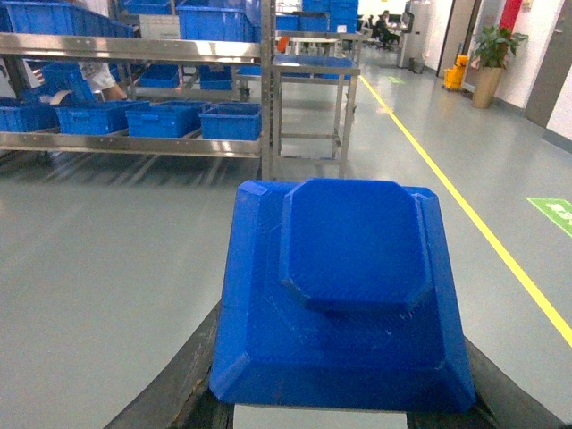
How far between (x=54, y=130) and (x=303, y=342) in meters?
2.677

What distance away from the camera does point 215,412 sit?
0.213 feet

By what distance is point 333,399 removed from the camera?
6.6 cm

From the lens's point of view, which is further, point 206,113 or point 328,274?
point 206,113

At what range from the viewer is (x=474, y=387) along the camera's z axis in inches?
2.60

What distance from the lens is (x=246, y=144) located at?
6.925 ft

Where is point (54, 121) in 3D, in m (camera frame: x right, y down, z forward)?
(-1.534, -0.656, 2.287)

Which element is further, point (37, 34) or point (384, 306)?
point (37, 34)

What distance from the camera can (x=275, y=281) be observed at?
6.8cm

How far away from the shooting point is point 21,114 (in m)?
2.043

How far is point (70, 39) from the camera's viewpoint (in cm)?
180.9

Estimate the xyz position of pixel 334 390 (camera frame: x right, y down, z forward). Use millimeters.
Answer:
(7, 30, 65)

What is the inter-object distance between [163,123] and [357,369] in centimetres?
226.8

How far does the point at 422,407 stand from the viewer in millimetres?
66

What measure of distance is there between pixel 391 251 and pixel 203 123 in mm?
2171

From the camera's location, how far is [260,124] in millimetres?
2238

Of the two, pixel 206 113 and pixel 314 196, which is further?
pixel 206 113

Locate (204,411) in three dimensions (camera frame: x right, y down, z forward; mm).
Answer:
(-16, 33, 62)
